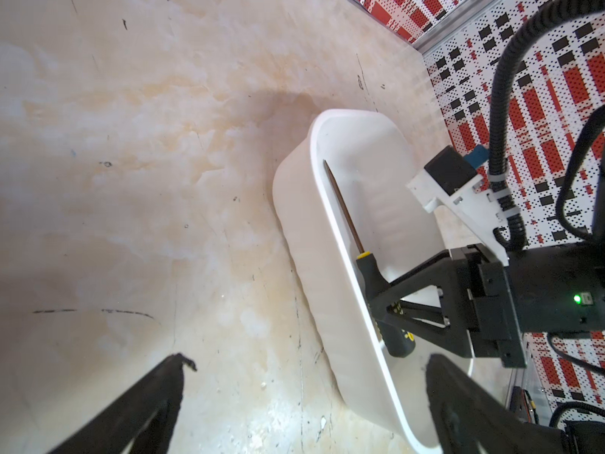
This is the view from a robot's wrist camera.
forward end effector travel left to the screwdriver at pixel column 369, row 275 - 12.8 centimetres
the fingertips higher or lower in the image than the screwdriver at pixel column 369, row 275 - lower
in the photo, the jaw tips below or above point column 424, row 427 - above
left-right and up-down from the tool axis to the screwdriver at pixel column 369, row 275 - right by 6.4 centimetres / down by 5.8 centimetres
